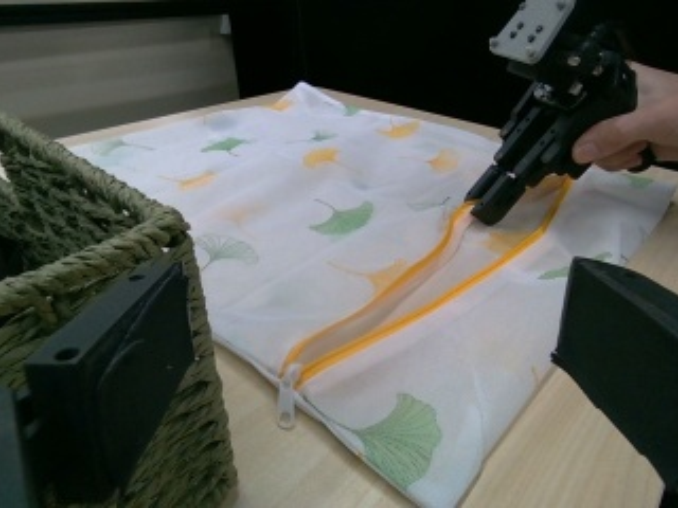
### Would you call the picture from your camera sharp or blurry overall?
Blurry

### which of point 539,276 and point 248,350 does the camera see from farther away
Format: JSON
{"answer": "point 539,276"}

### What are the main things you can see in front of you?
Patterned zippered bag, woven basket, hand-held gripper, hand, table

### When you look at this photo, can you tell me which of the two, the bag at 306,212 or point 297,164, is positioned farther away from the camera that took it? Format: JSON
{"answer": "point 297,164"}

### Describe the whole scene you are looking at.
A white fabric bag printed with green and yellow fan-shaped leaves lies on a light wooden table, with its orange-edged zipper open. A hand at the right holds a black gripper device at the bag's opening. A woven basket stands at the left, and black gripper jaws show at the left and right edges of the view.

